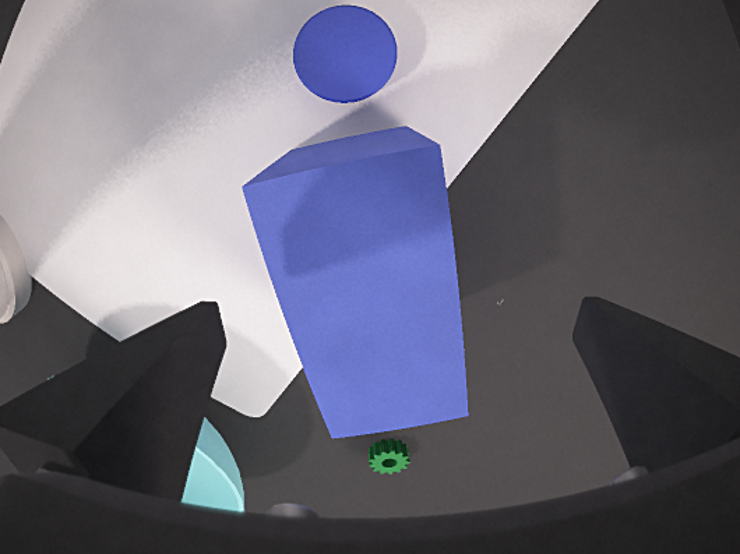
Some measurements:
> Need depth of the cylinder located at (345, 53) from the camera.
13.6 centimeters
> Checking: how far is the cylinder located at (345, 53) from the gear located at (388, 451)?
25.0 centimeters
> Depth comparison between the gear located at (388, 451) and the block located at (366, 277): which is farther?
the gear
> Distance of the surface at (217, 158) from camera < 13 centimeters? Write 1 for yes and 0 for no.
0
